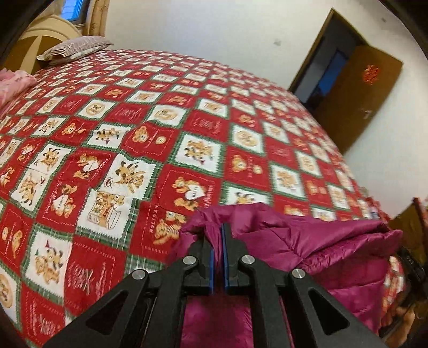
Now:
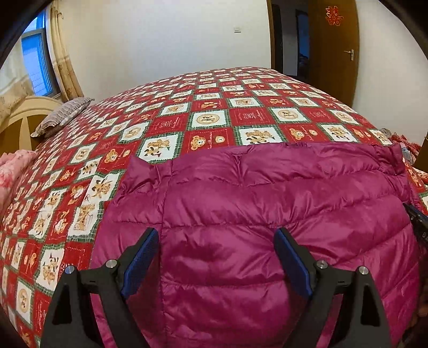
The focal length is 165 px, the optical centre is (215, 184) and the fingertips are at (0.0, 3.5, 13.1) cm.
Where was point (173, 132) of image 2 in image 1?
[215, 140]
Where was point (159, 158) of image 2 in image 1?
[202, 167]
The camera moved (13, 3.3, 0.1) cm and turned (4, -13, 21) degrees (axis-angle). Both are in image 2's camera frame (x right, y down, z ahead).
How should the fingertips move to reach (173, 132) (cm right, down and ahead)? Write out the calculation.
Match in image 1: (215, 140)
Lens distortion: small
With the camera's turn undone = (215, 140) rotated by (-4, 13, -21) degrees = (238, 147)
Parallax in x = 238 - 173 = 65 px
Pixels from centre = 238 - 215 = 23 px
Depth = (focal length * move right - pixels from centre * move ahead) / parallax = (165 * 13 - 23 * 0.1) / 65 = (2145 - 2.3) / 65 = 2142.7 / 65 = 33.0 cm
Right of the camera ~ -9.0 cm
Down from the camera ~ -11.0 cm
From the fingertips = (right, down, depth) - fingertips = (-9.0, -11.0, 33.0) - (0.0, 3.5, 13.1) = (-9.0, -14.5, 19.9) cm
Is that point where the fingertips would close? no
